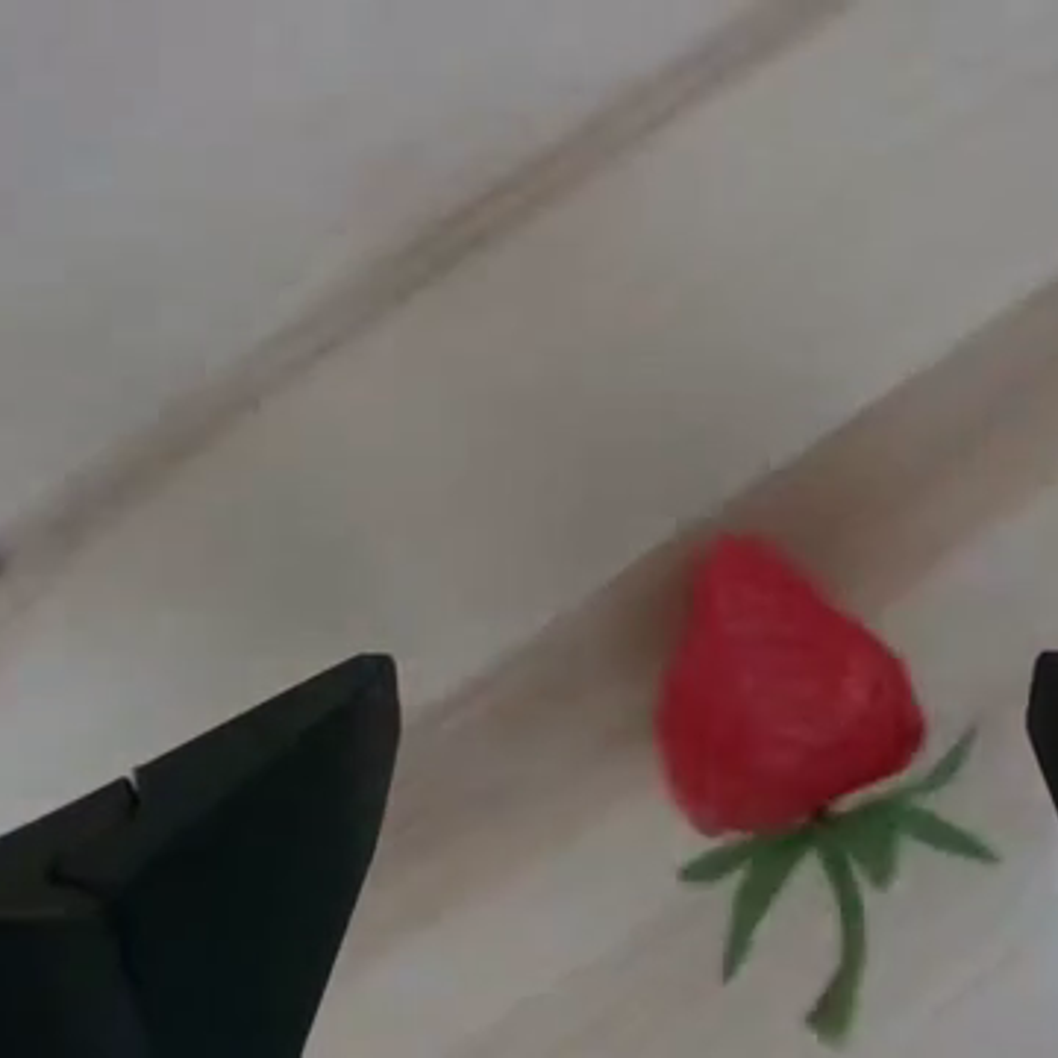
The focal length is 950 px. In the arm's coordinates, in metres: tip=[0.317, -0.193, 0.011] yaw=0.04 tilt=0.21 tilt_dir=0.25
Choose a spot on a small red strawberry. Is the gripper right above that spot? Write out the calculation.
Small red strawberry: pixel (783, 706)
Spot straight below the gripper: (724, 703)
Offset right in the picture ≈ 0.003 m
Offset up in the picture ≈ 0.004 m
Picture right, in the arm's axes = (cos(yaw), sin(yaw)) = (cos(0.04), sin(0.04)) = (0.999, 0.040)
Picture up, in the arm's axes = (-sin(yaw), cos(yaw)) = (-0.040, 0.999)
Move = offset right · picture right + offset up · picture up = 0.003 · (0.999, 0.040) + 0.004 · (-0.040, 0.999) = (0.003, 0.004) m
Goal = tip + move = (0.317, -0.193) + (0.003, 0.004) = (0.320, -0.189) m
Length of the move = √(0.003² + 0.004²) = 0.005 m
Lined up (within 0.02 m)? 0.005 < 0.02, so yes
